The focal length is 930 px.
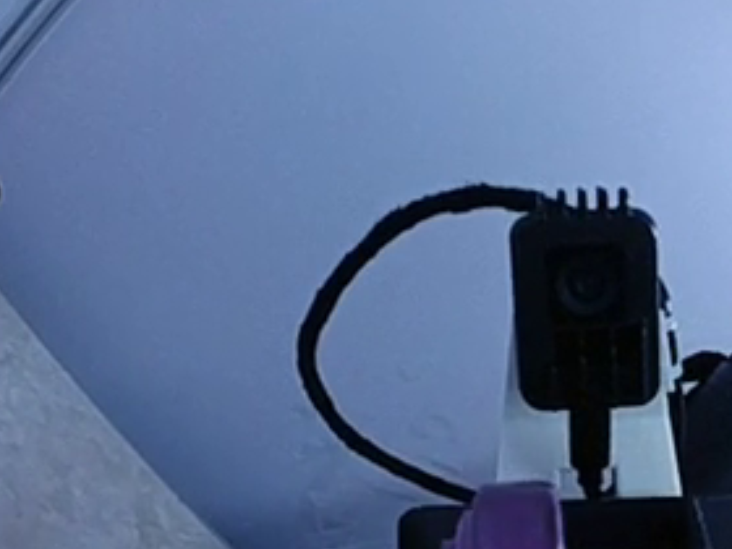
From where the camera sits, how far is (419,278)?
2.457ft

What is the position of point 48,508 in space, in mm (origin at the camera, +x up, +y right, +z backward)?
(-146, -207, -558)

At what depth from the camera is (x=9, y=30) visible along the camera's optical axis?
0.819 metres

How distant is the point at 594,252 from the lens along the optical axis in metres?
0.212

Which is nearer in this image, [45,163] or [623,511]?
[623,511]

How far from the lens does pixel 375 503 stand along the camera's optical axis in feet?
2.475

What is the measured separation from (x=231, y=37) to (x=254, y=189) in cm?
13.8

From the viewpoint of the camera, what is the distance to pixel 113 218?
81.6 centimetres

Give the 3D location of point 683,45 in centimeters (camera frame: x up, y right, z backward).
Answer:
(18.9, 25.4, -70.4)

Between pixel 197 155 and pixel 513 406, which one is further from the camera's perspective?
pixel 197 155

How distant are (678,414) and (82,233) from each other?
63.9cm

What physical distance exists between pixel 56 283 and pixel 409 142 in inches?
13.79

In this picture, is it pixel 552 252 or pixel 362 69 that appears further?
pixel 362 69

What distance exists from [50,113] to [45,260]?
0.448ft

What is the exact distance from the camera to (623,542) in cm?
21.3

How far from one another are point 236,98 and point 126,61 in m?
0.119

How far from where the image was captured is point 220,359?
2.585 ft

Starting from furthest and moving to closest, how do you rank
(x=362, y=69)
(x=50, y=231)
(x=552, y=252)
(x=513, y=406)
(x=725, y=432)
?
(x=50, y=231) → (x=362, y=69) → (x=725, y=432) → (x=513, y=406) → (x=552, y=252)

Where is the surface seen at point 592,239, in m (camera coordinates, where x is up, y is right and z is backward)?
(0.008, 0.053, -0.211)

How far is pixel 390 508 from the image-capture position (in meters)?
0.751

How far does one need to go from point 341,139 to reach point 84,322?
11.27 inches

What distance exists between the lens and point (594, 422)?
224 mm

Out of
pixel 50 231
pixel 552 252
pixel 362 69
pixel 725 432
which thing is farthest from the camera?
pixel 50 231
